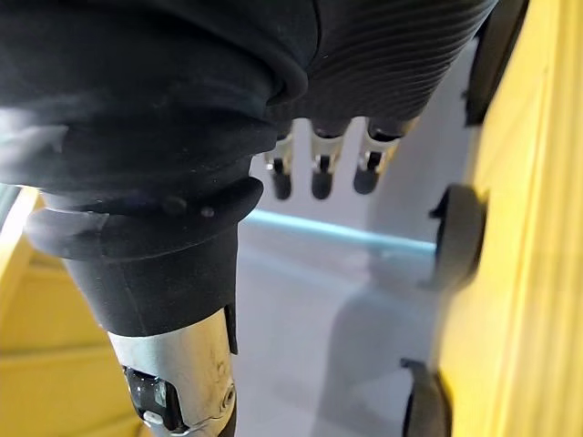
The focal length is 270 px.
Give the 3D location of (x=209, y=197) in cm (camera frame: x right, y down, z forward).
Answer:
(-1.7, -0.7, 6.2)

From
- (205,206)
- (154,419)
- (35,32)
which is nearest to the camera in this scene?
(35,32)

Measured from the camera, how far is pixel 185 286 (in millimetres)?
70

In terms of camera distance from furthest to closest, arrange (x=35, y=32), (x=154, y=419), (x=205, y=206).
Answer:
(x=154, y=419) > (x=205, y=206) > (x=35, y=32)

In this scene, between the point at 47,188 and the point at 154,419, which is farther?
the point at 154,419

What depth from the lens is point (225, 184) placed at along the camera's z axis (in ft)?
0.21

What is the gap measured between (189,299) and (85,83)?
0.05m

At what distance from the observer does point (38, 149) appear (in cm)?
4.7

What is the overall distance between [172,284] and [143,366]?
0.091ft

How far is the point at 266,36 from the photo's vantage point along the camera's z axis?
53 millimetres

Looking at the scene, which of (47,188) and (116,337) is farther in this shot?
(116,337)

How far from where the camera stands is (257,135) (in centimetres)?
6.4

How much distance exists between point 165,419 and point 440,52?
0.13 metres

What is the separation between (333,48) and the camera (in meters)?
0.07

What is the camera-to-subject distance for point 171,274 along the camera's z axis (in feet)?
0.22

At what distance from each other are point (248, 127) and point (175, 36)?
21 millimetres

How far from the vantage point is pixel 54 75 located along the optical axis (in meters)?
0.04

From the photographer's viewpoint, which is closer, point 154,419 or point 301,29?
point 301,29

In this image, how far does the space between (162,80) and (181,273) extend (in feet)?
0.14

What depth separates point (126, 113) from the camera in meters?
0.05

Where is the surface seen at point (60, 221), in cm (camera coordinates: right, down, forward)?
(-4.5, -0.2, 5.5)

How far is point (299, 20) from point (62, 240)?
67 mm

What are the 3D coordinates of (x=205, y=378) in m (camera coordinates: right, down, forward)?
(-0.024, 0.044, 0.083)
